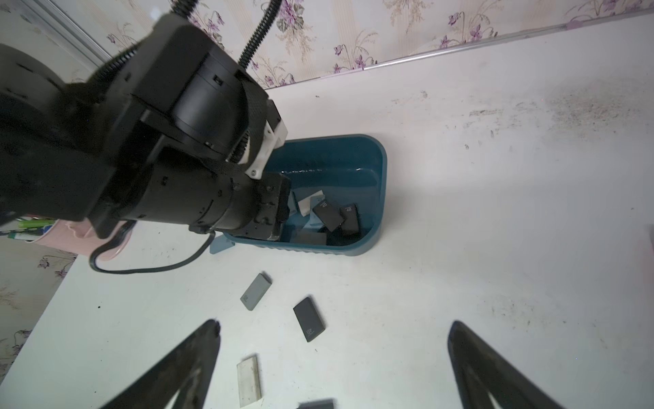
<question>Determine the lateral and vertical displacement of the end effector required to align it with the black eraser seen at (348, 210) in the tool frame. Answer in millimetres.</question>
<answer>You'd move 27 millimetres to the right and 76 millimetres down.</answer>
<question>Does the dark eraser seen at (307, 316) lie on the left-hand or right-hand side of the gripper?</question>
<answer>Confirmed: left.</answer>
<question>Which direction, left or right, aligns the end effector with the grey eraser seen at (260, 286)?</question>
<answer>Left, judging by the image.</answer>
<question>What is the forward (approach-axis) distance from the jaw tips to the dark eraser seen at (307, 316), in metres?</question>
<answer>0.146 metres forward.</answer>
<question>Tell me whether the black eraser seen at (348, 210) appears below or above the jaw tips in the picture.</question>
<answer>In the picture, the black eraser seen at (348, 210) is above the jaw tips.</answer>
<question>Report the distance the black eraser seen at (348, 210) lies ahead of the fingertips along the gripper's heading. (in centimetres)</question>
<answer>24.2 centimetres more.</answer>
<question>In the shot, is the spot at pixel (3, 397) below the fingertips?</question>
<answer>Yes.</answer>
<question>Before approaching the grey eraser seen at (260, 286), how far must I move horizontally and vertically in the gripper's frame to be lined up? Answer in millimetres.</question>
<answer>The sideways and vertical offset from the gripper's axis to the grey eraser seen at (260, 286) is 105 millimetres to the left and 168 millimetres down.</answer>
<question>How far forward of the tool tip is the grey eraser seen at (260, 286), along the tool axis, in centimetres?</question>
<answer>Still 19.2 centimetres.</answer>
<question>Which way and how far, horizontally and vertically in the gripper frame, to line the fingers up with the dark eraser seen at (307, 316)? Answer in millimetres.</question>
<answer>Aligning the claw with the dark eraser seen at (307, 316) in the gripper's own frame takes 30 millimetres to the left and 172 millimetres down.</answer>
